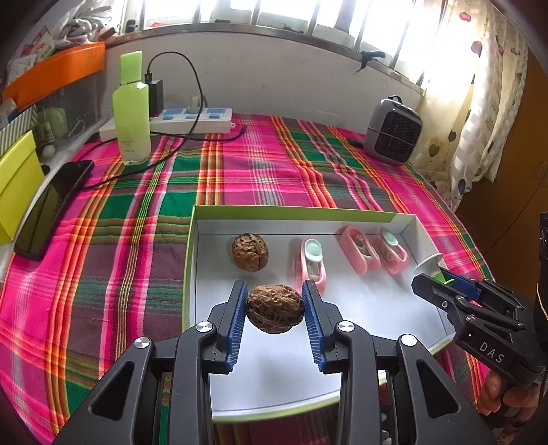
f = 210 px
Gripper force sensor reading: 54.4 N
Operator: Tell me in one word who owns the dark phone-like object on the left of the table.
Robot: Unknown
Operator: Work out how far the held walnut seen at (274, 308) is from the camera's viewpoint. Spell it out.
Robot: one hundred one millimetres
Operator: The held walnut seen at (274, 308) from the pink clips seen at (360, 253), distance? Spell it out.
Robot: one hundred ten millimetres
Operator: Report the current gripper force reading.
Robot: The gripper force sensor reads 54.4 N.
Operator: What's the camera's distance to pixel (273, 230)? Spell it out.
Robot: one hundred eighty-eight millimetres
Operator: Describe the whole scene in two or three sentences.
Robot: A table covered with a brightly coloured plaid cloth holds a white tray with a green rim, and black gripper fingers reach in around a brown walnut-like object. Another similar brown object and some pink and white pieces lie near the far side of the tray. Behind it are a green bottle, a black cable, a dark grey boxy device and a bright window.
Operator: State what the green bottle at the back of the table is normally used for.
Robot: Holding liquid.
